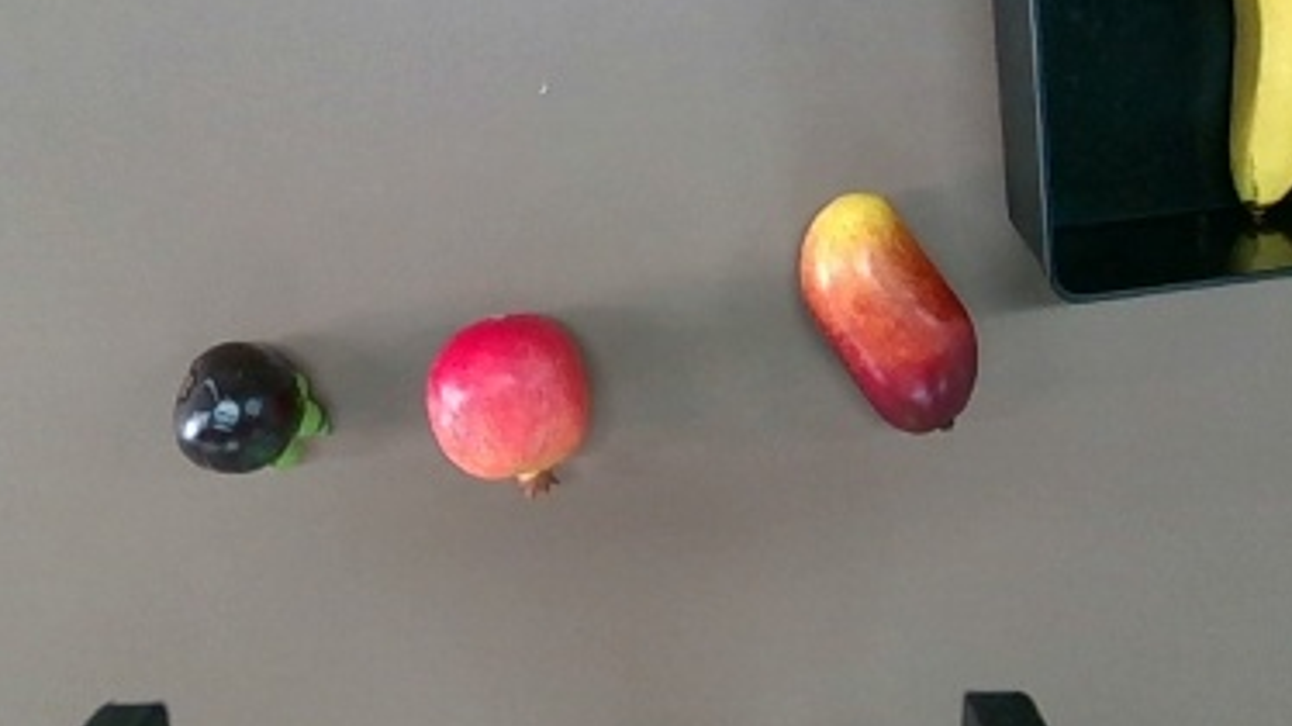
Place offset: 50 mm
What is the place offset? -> The place offset is 50 mm.
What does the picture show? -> It shows an eggplant, a pomegranate and a mango on a grey surface, with a banana in a dark tray at the upper right.
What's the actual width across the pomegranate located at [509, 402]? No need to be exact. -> Approximately 3 inches.
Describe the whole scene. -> Three pieces of produce are spread out on a plain grey surface: a small dark eggplant on the left, a red pomegranate beside it, and a yellow-and-red mango further right. A dark tray holding a banana is partly visible in the upper right corner. Two dark gripper tips show at the bottom edge.
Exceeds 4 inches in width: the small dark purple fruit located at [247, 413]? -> No.
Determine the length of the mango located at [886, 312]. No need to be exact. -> Approximately 5 inches.
